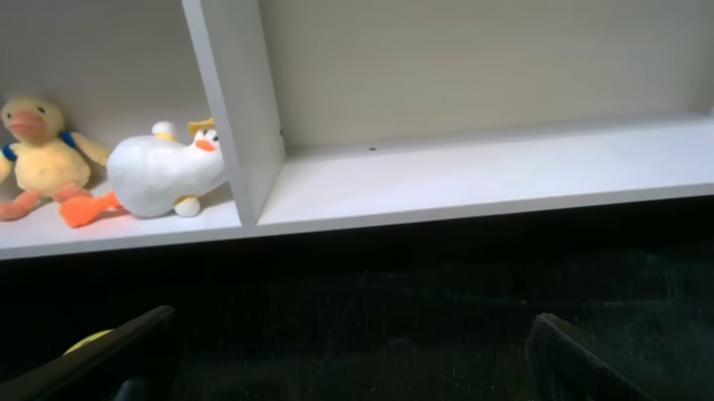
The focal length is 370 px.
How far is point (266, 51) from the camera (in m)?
0.41
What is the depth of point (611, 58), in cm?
43.5
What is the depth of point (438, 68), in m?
0.43
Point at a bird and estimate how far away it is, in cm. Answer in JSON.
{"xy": [167, 177], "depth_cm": 31.8}
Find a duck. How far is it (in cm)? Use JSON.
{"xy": [40, 156], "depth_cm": 37.7}
